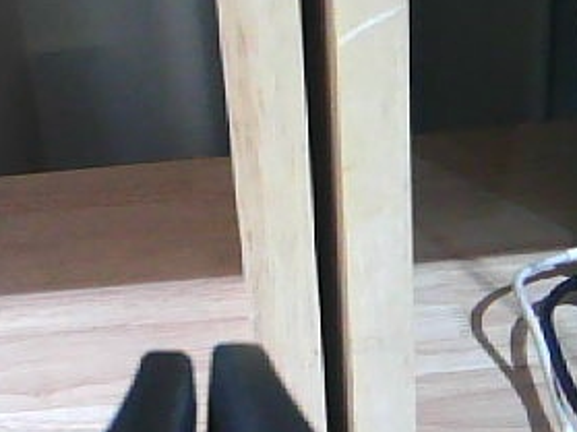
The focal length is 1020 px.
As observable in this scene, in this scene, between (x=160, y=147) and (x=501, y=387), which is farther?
(x=160, y=147)

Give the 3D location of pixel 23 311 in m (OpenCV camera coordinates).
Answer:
(-0.116, 0.042, 0.445)

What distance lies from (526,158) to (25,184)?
26.8 centimetres

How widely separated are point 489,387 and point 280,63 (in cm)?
19.8

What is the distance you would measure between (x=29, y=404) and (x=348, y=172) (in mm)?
198

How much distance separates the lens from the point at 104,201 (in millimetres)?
534

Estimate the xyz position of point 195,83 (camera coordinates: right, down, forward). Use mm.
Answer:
(-58, -83, 636)

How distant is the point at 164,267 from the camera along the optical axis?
468 millimetres

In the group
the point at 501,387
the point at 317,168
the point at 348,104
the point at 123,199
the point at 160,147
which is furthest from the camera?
the point at 160,147

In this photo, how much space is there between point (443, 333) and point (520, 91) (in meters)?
0.266

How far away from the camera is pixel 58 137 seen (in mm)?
643

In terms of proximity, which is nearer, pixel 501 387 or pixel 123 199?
pixel 501 387

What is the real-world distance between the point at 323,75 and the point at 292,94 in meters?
0.014

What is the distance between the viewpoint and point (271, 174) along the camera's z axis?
0.786ft

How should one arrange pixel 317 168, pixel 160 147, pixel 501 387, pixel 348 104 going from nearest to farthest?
pixel 348 104 < pixel 317 168 < pixel 501 387 < pixel 160 147

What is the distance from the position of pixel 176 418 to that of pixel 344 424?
0.648 feet

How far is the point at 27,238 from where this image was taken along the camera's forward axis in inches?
19.81

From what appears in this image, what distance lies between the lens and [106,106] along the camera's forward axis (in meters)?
0.640

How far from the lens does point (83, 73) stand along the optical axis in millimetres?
629

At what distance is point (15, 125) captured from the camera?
636mm

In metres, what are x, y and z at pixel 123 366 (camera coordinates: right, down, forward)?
(-0.065, 0.059, 0.404)

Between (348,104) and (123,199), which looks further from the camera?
(123,199)

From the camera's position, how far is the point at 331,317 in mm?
278
